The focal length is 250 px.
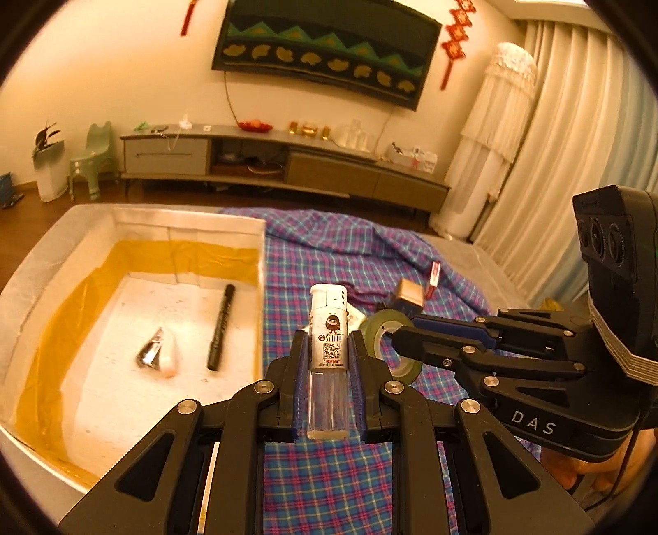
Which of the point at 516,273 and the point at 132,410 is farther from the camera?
the point at 516,273

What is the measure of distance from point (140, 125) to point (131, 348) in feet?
5.636

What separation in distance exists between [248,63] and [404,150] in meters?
1.296

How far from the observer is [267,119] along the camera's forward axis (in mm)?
1473

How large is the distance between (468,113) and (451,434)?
92.83 inches

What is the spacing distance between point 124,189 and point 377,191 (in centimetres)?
182.9

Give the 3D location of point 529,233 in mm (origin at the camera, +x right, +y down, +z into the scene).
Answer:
(1412, -276, 1325)

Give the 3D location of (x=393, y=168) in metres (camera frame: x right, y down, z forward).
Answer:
(0.440, -0.678, 1.520)

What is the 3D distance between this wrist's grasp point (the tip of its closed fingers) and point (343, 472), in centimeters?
18.0

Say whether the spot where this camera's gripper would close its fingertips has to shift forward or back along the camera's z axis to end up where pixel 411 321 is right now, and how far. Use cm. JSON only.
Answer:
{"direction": "forward", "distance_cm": 2.7}

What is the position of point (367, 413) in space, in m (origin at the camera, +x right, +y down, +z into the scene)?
(0.013, 0.045, 0.071)

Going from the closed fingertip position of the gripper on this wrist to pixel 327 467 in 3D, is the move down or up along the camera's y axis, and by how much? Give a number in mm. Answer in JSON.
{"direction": "down", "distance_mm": 159}

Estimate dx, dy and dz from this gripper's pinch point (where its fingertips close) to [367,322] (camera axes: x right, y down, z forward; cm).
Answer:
(2.4, -0.7, 1.1)

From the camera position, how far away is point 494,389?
0.076m

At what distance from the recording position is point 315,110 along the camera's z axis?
148.6cm

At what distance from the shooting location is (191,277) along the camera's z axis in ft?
1.078

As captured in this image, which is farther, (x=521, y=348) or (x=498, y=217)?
(x=498, y=217)

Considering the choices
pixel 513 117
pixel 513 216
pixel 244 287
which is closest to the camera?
pixel 244 287

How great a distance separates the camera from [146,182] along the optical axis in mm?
1470

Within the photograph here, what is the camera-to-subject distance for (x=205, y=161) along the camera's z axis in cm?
127.8

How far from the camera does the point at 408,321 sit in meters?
0.152

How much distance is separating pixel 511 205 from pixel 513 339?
198.3cm

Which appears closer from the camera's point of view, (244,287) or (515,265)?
(244,287)

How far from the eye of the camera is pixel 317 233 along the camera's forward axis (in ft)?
1.770

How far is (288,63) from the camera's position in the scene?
1150mm

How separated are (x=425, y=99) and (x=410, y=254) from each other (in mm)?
1739

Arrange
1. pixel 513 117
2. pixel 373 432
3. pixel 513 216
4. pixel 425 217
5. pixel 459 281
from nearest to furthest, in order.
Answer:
pixel 373 432 < pixel 459 281 < pixel 513 117 < pixel 513 216 < pixel 425 217
